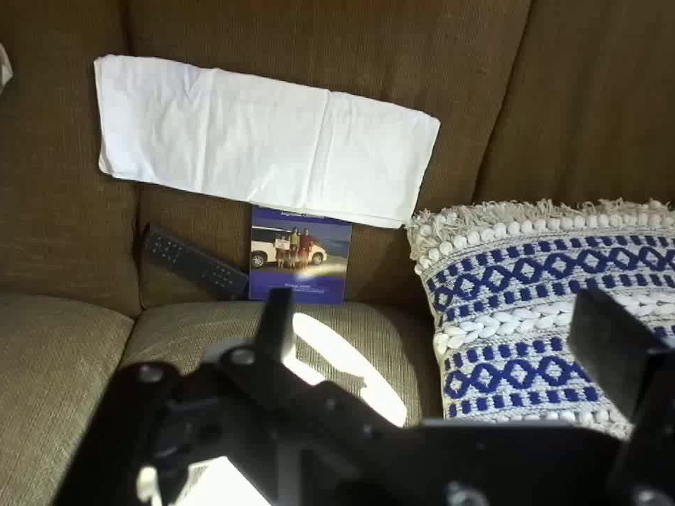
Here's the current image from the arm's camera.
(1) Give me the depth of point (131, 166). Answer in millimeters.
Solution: 759 millimeters
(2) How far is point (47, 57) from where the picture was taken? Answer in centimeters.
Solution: 69.7 centimeters
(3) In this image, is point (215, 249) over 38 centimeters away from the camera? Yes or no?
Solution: yes
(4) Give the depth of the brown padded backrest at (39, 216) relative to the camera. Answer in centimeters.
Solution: 78.3 centimeters
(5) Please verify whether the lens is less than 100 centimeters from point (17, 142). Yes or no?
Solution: yes
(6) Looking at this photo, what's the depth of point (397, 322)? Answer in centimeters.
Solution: 81.9 centimeters
